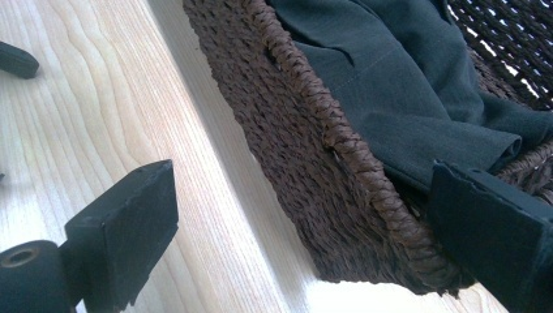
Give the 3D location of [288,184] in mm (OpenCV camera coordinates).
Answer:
(8, 18, 184)

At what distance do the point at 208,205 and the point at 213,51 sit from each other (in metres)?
0.123

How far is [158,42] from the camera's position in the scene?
262 mm

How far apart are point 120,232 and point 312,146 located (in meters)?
0.092

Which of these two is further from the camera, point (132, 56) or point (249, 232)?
point (132, 56)

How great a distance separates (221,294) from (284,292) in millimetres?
41

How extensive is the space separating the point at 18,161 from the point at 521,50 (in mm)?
432

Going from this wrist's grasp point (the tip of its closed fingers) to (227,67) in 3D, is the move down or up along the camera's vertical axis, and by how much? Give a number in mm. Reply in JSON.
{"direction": "up", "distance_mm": 73}

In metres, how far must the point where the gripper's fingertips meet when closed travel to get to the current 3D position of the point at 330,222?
0.050

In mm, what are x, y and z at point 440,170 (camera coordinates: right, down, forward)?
(51, 4, 87)

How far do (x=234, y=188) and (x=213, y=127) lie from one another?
55 mm

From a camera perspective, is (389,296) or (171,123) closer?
(389,296)

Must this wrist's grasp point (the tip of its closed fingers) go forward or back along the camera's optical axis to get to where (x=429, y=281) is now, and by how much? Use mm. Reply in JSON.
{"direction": "back", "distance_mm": 25}

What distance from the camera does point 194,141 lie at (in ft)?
0.731

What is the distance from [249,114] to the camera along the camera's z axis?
20.2 centimetres

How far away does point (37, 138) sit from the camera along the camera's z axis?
21.4 cm

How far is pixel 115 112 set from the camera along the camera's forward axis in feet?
0.747

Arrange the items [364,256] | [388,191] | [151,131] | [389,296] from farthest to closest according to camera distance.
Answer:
[151,131] > [389,296] > [364,256] > [388,191]

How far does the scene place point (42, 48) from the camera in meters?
0.248

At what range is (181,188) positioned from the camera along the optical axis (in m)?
0.207

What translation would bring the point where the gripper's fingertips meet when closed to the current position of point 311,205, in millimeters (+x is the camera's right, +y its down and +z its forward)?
(12, 22, 54)

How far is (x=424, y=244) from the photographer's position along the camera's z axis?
0.087 m

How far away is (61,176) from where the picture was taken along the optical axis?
203 mm

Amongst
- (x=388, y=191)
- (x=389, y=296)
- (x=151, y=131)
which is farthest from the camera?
(x=151, y=131)

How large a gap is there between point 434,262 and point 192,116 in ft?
0.649

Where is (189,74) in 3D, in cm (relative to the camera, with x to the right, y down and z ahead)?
(-7.6, -7.1, 24.9)

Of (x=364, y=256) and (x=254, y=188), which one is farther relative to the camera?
(x=254, y=188)
